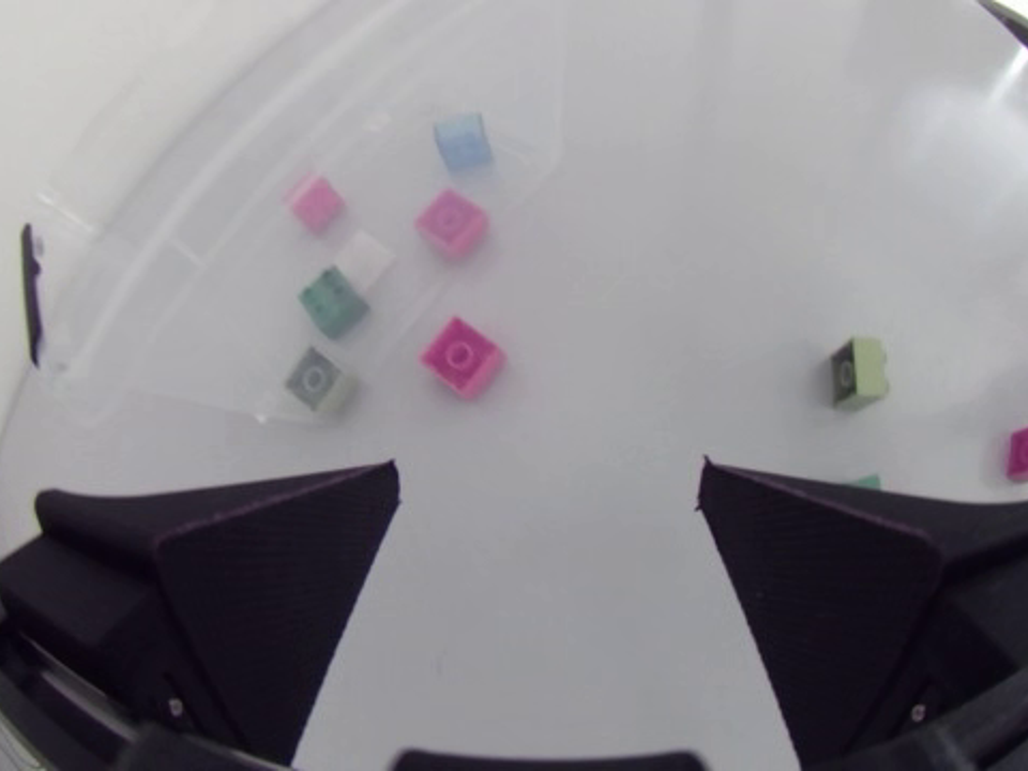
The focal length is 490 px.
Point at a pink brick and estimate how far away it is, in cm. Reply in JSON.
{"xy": [461, 356], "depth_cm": 25.1}
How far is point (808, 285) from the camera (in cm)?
25.8
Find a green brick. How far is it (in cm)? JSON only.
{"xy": [333, 300], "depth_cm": 26.7}
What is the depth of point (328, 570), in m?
0.07
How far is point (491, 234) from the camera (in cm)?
29.2
